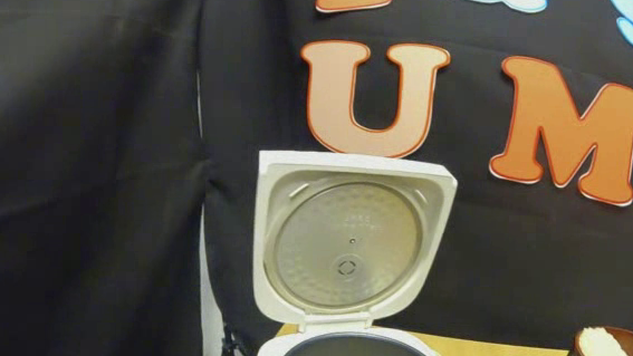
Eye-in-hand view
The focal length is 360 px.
Of pixel (361, 74) and pixel (222, 238), the one farther from the camera is pixel (222, 238).
As far as I can tell, pixel (51, 215) is 50.0 centimeters from the camera.
From the camera, pixel (212, 76) is more distant than pixel (403, 26) by 17.7 centimeters.
